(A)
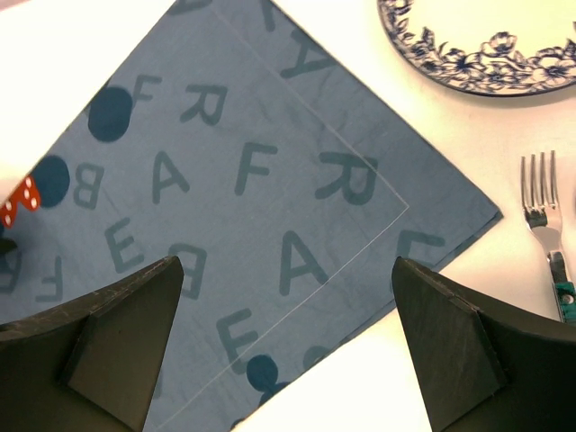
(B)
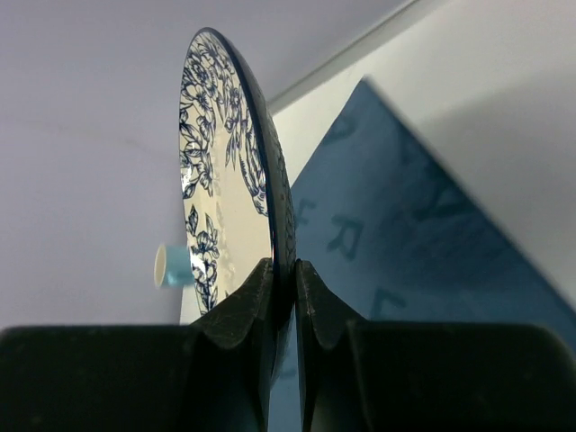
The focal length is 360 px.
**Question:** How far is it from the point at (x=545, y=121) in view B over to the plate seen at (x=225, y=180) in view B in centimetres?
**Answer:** As the crow flies, the point at (x=545, y=121) in view B to the plate seen at (x=225, y=180) in view B is 21.6 cm.

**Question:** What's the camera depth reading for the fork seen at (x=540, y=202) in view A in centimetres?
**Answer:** The range from the camera to the fork seen at (x=540, y=202) in view A is 27.3 cm.

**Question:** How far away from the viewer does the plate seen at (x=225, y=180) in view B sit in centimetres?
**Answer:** Seen from the camera, the plate seen at (x=225, y=180) in view B lies at a depth of 21.2 cm.

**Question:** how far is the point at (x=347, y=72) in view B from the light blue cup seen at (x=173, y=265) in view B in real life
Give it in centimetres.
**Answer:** The actual distance between the light blue cup seen at (x=173, y=265) in view B and the point at (x=347, y=72) in view B is close to 47.6 cm.

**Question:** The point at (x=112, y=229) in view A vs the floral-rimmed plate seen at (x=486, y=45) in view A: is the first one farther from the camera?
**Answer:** yes

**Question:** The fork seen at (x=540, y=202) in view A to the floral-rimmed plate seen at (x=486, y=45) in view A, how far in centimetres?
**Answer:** The Euclidean distance from the fork seen at (x=540, y=202) in view A to the floral-rimmed plate seen at (x=486, y=45) in view A measures 13.5 cm.

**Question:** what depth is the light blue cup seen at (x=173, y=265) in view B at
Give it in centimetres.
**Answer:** The estimated depth of the light blue cup seen at (x=173, y=265) in view B from the camera is 69.1 cm.

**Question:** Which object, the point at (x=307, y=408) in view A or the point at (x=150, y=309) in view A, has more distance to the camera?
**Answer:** Between the point at (x=150, y=309) in view A and the point at (x=307, y=408) in view A, the one that lies farther from the camera is the point at (x=307, y=408) in view A.

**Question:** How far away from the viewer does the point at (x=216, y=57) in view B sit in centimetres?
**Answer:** The image puts the point at (x=216, y=57) in view B at a depth of 17.4 cm.

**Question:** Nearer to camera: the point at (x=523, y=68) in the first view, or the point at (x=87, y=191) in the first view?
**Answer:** Between the point at (x=523, y=68) in the first view and the point at (x=87, y=191) in the first view, the lens is nearest to the point at (x=523, y=68) in the first view.

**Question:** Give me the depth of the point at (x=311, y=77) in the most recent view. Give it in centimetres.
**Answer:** The range from the camera to the point at (x=311, y=77) in the most recent view is 49.5 cm.

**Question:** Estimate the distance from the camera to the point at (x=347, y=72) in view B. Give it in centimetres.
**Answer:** The estimated depth of the point at (x=347, y=72) in view B from the camera is 43.4 cm.

